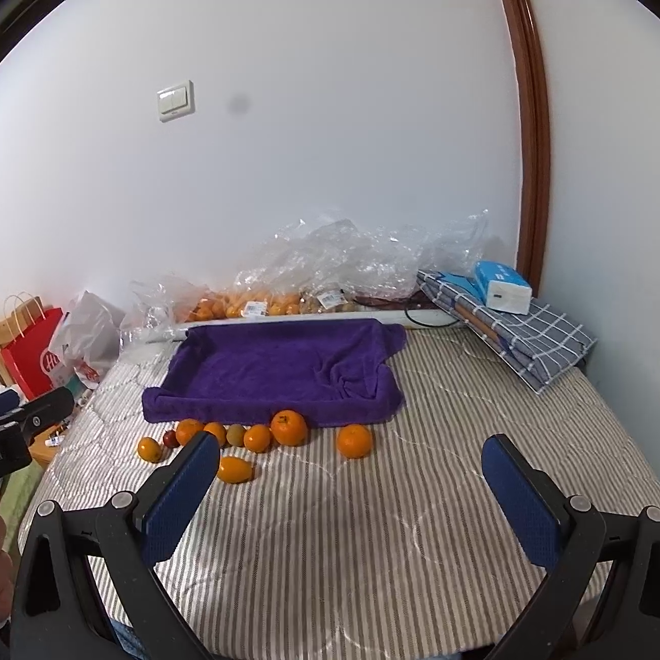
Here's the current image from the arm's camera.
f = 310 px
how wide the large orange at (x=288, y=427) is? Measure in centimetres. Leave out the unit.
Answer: 4.4
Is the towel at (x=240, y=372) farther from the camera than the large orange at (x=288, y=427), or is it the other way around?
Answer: towel
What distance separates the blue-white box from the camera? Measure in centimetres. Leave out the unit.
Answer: 51.0
